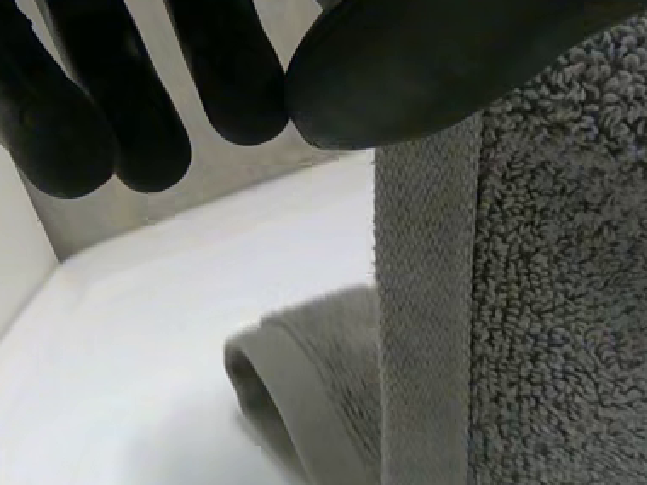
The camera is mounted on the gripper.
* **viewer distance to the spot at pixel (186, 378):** 485 millimeters
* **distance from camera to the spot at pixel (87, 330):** 602 millimeters
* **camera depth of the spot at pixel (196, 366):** 500 millimeters
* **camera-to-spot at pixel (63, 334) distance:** 604 millimeters
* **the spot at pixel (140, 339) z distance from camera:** 561 millimeters
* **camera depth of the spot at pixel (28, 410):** 490 millimeters
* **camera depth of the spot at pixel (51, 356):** 562 millimeters
